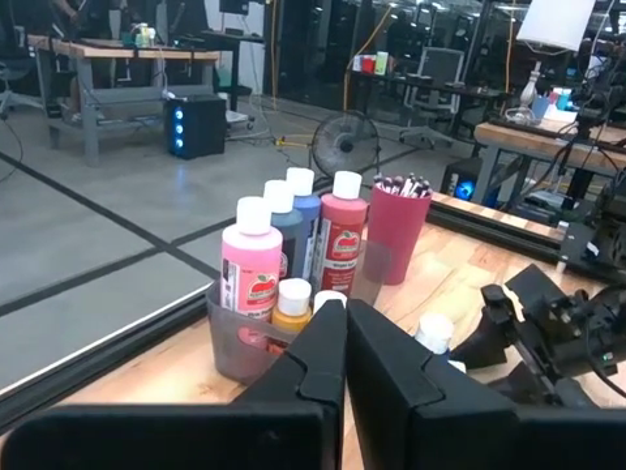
Tell me the distance from the viewpoint to the red cup at 395,235. Answer in meters. Digits only.
Answer: 0.53
How far away does pixel 427,261 sit from the point where this was shot? Answer in meters. Digits only.
Answer: 0.65
Which object has the greater depth, pixel 524,291 or pixel 406,440?
Answer: pixel 524,291
